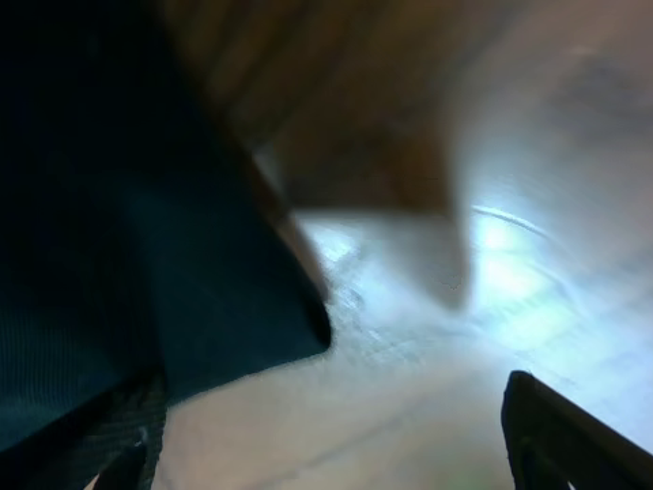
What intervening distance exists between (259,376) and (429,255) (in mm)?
56

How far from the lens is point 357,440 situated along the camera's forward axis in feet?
0.434

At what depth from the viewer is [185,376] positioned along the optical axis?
115 millimetres

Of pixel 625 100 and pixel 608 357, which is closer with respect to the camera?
pixel 625 100

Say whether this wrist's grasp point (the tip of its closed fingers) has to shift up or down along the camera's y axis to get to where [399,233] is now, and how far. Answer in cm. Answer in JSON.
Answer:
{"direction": "up", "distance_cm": 3.7}

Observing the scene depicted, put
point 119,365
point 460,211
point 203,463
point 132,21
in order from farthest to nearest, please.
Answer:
1. point 203,463
2. point 119,365
3. point 460,211
4. point 132,21

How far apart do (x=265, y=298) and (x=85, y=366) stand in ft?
0.168

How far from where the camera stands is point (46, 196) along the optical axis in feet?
0.286

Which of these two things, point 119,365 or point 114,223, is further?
point 119,365

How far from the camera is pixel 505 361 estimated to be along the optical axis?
0.115m

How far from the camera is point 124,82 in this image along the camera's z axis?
7.6 cm

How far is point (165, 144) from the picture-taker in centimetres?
8.2

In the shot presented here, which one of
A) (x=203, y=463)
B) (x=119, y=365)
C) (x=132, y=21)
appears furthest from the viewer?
(x=203, y=463)

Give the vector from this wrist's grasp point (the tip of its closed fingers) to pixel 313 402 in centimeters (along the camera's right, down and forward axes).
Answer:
(-0.5, 0.9, 2.8)

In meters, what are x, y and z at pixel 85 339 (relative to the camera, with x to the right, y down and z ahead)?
(-0.058, 0.023, 0.107)

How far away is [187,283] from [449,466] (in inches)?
4.02

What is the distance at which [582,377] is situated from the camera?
11.8 cm

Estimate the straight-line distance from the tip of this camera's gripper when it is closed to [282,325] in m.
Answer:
0.023

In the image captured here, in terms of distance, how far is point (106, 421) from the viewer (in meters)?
0.072

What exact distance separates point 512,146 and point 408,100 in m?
0.023

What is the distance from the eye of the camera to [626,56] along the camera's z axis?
0.248 feet

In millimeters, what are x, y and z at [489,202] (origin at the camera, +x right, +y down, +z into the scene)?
(34, -9, 91)

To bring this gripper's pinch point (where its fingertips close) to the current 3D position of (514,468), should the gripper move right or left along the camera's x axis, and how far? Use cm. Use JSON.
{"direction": "right", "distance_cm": 3.7}

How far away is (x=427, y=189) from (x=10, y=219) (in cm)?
8.5

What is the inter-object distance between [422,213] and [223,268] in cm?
4.5

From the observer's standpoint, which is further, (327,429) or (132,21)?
(327,429)

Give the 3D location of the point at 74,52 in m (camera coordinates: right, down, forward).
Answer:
(-0.042, -0.032, 0.073)
